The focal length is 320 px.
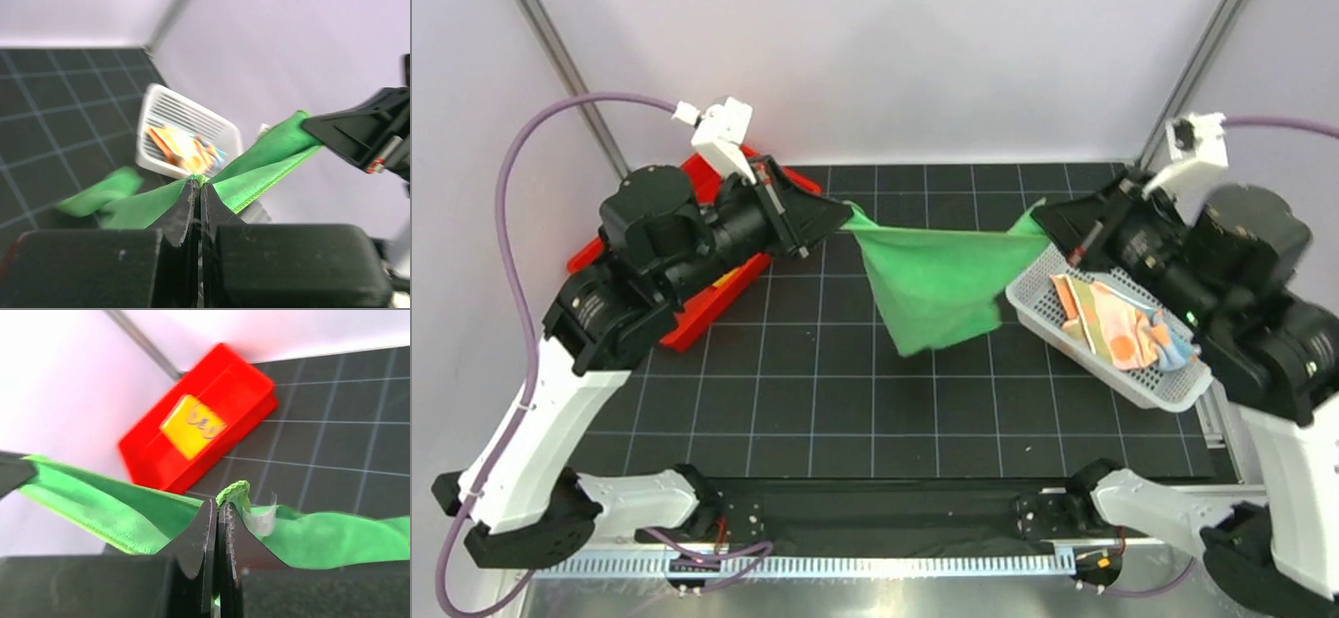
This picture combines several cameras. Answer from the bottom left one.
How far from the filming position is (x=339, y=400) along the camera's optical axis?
2.284 feet

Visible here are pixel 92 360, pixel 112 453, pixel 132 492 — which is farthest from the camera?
pixel 112 453

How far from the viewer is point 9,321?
0.764 m

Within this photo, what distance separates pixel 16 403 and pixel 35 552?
1.241 feet

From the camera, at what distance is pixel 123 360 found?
98.9 cm

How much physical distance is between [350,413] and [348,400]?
3.4 cm

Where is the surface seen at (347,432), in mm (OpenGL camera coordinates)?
(298, 67, -651)

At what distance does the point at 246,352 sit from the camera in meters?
0.913

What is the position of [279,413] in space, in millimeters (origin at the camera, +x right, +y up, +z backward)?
(184, 124, -778)

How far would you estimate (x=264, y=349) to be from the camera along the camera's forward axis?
871 millimetres

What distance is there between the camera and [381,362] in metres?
0.677

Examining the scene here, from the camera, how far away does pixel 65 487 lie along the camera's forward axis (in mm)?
247

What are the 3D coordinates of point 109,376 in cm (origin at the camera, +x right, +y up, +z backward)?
(-28.0, 25.8, -96.2)

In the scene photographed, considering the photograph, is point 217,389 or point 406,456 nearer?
point 406,456

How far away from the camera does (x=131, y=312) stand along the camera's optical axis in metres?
0.942

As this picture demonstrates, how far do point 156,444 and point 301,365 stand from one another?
18.96 inches

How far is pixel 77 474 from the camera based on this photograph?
0.235 m

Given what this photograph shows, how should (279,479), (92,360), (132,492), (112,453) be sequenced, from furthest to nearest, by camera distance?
(112,453), (92,360), (279,479), (132,492)

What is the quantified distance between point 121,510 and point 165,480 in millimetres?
679

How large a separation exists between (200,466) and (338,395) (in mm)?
363

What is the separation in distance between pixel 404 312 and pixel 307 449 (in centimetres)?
33.2

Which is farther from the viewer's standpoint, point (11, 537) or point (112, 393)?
point (112, 393)

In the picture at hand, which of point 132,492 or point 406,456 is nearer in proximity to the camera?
point 132,492
